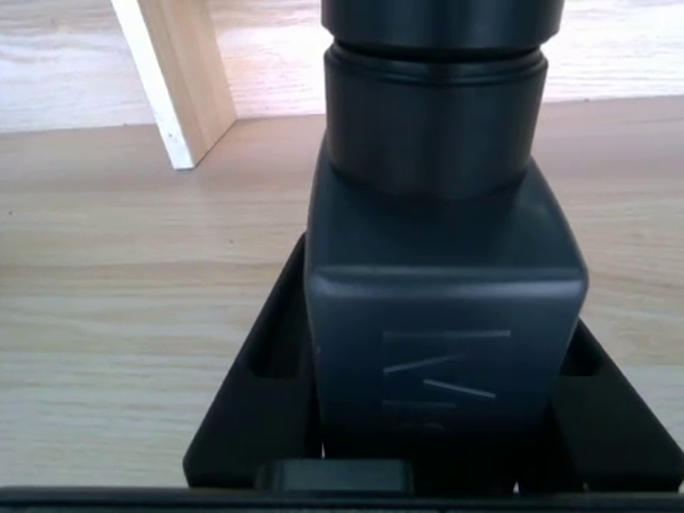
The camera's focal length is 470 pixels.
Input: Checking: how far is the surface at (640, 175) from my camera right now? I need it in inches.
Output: Approximately 10.9 inches.
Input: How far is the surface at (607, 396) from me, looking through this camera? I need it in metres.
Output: Approximately 0.075 metres.
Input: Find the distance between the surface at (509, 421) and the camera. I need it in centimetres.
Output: Approximately 7.3 centimetres.
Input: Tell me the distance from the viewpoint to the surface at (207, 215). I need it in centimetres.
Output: Approximately 30.6 centimetres.
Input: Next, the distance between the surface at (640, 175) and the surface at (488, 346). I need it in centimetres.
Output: Approximately 27.7 centimetres.
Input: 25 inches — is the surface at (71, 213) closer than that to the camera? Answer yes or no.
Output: Yes.
